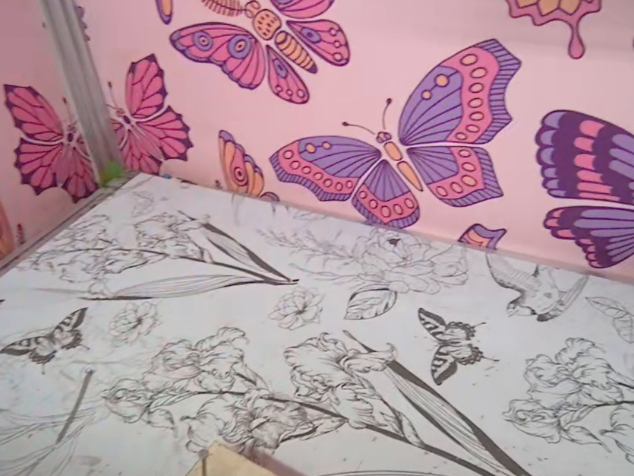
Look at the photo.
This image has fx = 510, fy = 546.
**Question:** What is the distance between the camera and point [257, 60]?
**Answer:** 26.3 in

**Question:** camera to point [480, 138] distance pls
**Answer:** 23.3 in

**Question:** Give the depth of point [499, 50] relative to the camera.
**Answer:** 21.3 in

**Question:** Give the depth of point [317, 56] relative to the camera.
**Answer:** 24.8 in

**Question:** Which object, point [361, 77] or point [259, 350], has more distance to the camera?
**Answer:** Point [361, 77]

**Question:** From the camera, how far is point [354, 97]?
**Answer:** 25.0 in

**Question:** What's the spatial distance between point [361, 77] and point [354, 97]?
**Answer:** 1.0 in

